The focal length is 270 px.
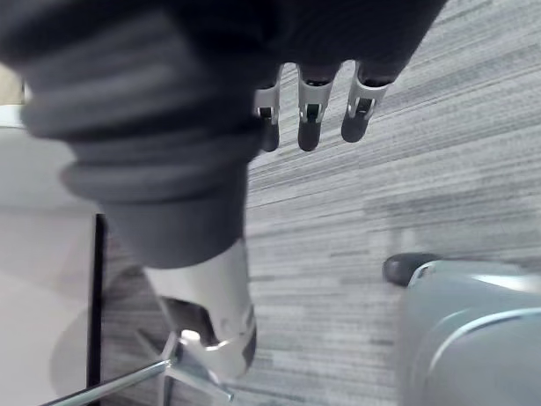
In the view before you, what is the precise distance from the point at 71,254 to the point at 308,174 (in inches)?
36.91

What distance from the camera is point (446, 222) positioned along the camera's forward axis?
1.681ft

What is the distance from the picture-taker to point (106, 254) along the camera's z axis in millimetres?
1062

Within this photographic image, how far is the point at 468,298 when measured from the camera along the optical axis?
21.0cm

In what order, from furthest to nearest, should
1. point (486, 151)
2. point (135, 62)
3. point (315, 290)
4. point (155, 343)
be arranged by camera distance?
1. point (155, 343)
2. point (315, 290)
3. point (486, 151)
4. point (135, 62)

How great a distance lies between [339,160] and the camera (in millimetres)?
640

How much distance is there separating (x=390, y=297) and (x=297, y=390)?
1.017 ft

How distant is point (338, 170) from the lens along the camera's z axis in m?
0.637

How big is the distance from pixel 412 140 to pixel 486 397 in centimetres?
52.9

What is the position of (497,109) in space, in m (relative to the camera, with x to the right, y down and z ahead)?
(0.412, -0.169, 0.501)

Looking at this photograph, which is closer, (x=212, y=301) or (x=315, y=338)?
(x=212, y=301)

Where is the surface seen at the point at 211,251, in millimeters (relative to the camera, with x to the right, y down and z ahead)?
(-14, 12, 64)

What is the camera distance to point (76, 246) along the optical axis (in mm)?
1012

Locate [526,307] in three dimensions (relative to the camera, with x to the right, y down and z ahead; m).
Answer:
(0.152, 0.062, 0.158)

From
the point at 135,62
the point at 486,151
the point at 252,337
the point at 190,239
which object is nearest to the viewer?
the point at 135,62

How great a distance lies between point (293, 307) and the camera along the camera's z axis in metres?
0.643

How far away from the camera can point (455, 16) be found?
22.02 inches

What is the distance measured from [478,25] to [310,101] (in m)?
0.633

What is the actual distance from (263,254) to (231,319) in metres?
0.643

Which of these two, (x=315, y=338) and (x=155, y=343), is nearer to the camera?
(x=315, y=338)

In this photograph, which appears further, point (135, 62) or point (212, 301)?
point (212, 301)

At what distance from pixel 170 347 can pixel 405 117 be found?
85.8cm

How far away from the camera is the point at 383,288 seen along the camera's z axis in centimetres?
54.8
